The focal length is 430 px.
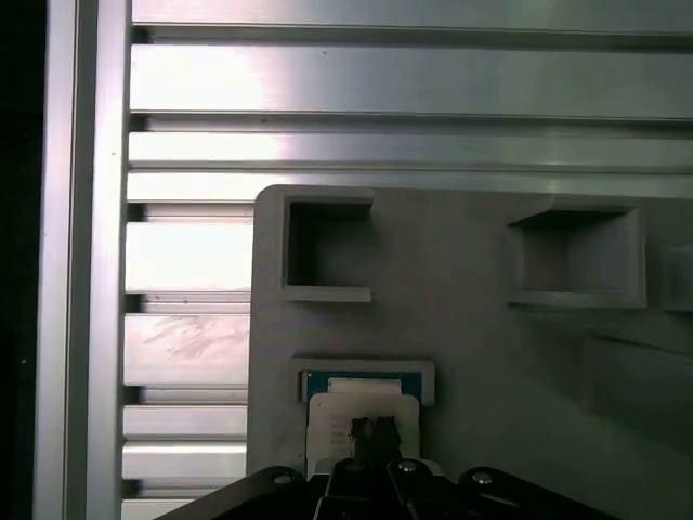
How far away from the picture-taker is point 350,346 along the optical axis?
0.594 ft

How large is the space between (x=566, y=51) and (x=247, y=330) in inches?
7.55

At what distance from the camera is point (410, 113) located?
0.192 meters

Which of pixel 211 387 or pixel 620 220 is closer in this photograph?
pixel 620 220

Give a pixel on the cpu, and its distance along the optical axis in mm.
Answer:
(338, 415), 165 mm

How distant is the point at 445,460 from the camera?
0.591 feet

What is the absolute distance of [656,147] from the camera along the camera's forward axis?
0.194 m

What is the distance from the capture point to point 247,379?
186 mm

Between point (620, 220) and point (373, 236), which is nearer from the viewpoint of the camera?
point (620, 220)

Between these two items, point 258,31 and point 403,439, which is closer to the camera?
point 403,439

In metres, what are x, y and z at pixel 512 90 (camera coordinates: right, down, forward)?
(0.076, -0.079, 0.193)

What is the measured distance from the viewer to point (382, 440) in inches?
5.89

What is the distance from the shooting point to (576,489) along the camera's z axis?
18.1 centimetres

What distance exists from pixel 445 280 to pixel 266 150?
0.318ft

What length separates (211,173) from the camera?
7.50 inches

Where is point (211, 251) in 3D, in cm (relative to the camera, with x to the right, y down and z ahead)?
(-5.9, -0.6, 18.9)

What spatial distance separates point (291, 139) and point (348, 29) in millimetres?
56

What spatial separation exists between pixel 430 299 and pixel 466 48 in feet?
0.379
